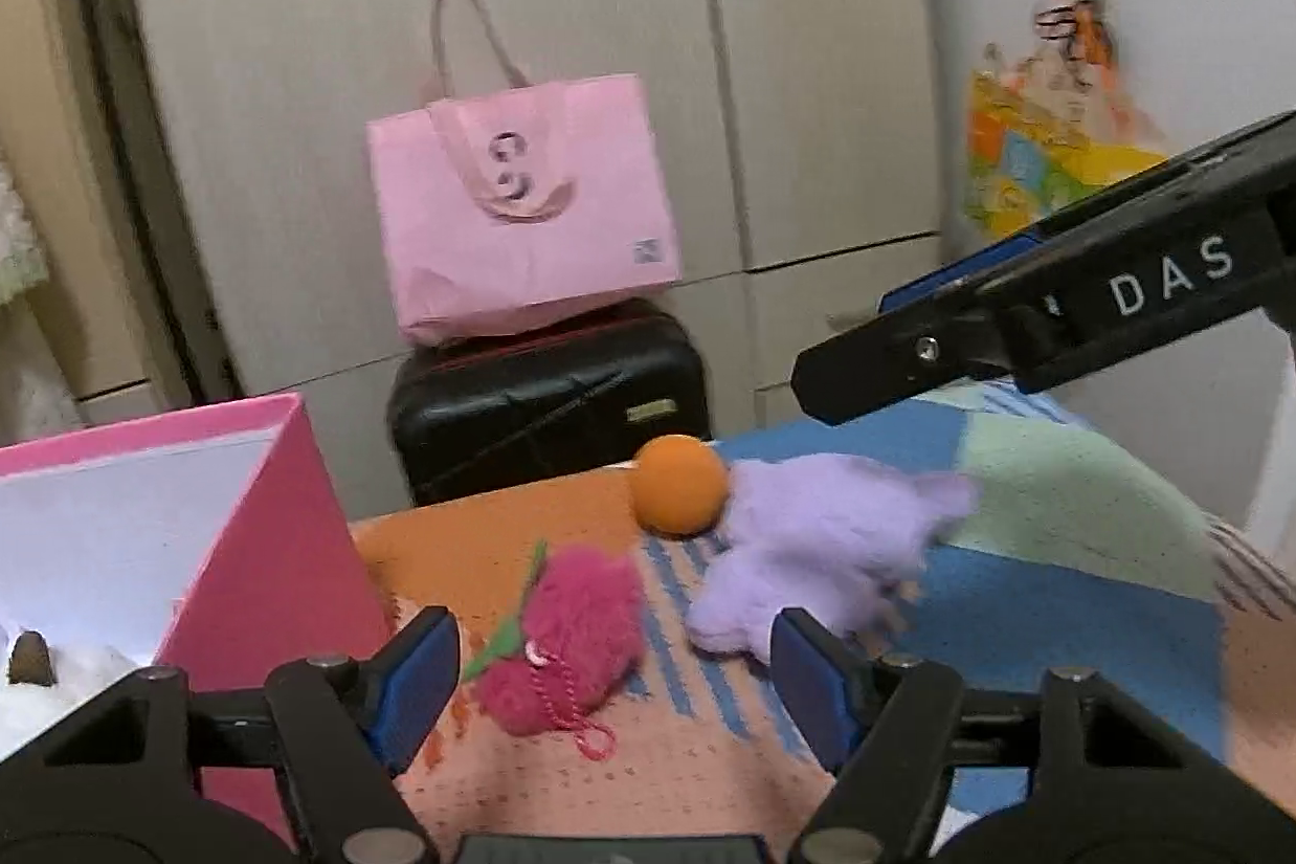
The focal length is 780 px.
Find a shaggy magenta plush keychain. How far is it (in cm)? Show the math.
Pixel: (549, 665)
Edge pixels: (500, 624), (633, 666)
Size in pixels = sqrt((633 - 500)**2 + (666 - 624)**2) = 139 px
True size ~ 4.3 cm
Depth = focal length * true size / size in pixels = 780 * 4.3 / 139 = 24.1 cm
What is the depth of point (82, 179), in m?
0.846
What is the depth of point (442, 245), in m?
0.808
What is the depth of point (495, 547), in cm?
33.6
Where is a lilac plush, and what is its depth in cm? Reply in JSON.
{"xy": [822, 533], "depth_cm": 25.5}
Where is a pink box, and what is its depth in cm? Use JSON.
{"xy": [188, 537], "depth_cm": 25.4}
